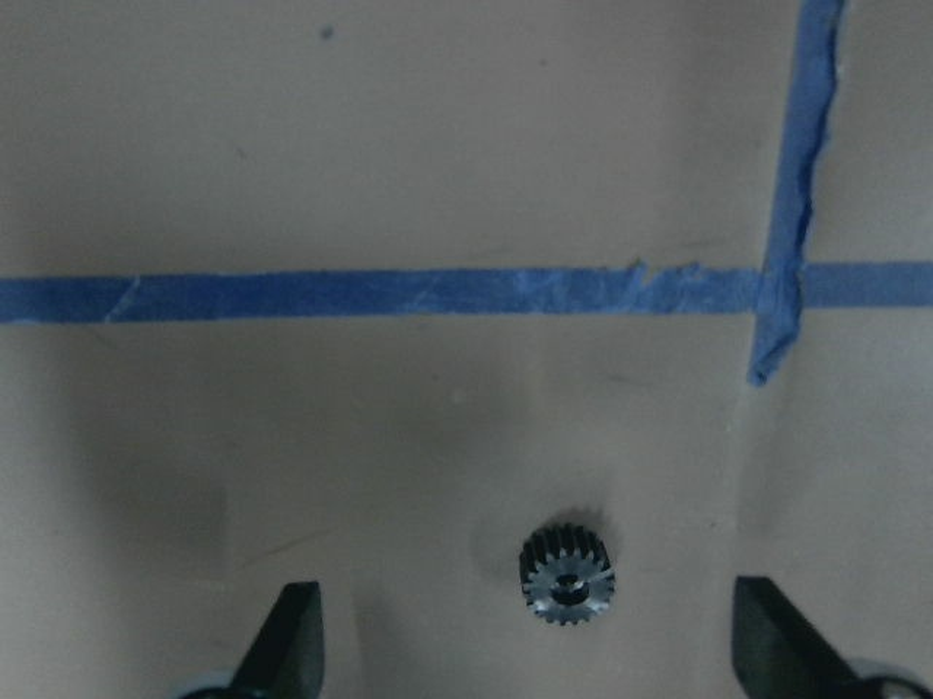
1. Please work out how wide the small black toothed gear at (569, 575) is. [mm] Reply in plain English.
The real width of the small black toothed gear at (569, 575) is roughly 22 mm.
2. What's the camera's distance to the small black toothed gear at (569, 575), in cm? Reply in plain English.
The distance from the camera to the small black toothed gear at (569, 575) is 16.0 cm.
